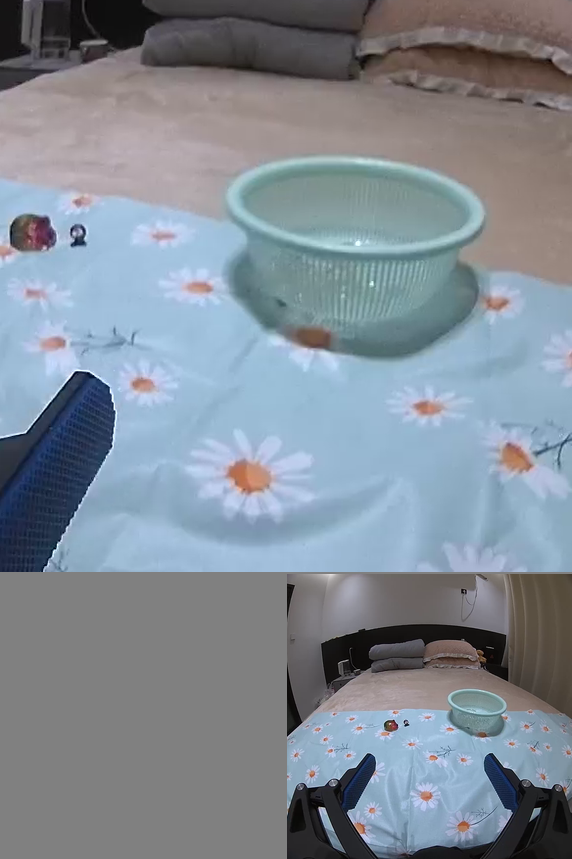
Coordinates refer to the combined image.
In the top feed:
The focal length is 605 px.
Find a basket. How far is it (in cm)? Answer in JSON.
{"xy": [355, 252], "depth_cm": 40.2}
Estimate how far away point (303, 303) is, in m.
0.457
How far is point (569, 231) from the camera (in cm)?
67.0
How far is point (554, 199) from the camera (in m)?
0.780
